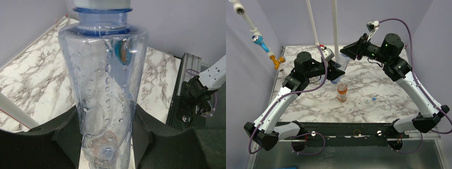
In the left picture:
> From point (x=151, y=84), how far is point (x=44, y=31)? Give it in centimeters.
Approx. 62.9 centimeters
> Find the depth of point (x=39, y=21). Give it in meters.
Approx. 0.691 meters
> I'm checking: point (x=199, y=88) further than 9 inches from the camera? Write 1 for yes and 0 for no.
1
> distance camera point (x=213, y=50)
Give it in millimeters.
Approx. 691 millimeters
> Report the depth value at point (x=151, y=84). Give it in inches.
Approx. 24.7 inches
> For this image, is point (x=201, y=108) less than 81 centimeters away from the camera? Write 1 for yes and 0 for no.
1
